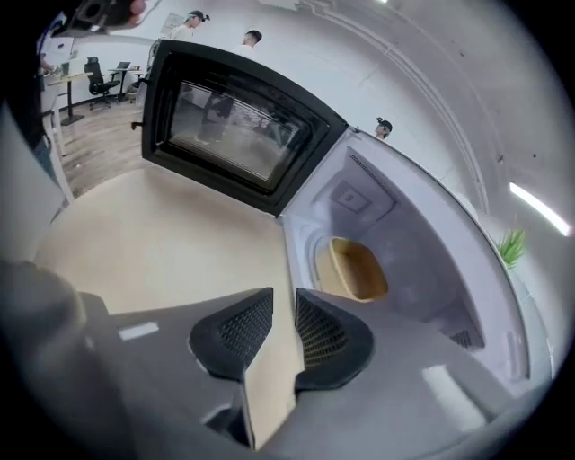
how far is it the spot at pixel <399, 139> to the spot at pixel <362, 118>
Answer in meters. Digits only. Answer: 0.84
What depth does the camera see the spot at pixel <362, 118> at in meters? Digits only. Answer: 1.84
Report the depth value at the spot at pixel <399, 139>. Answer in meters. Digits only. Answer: 1.86
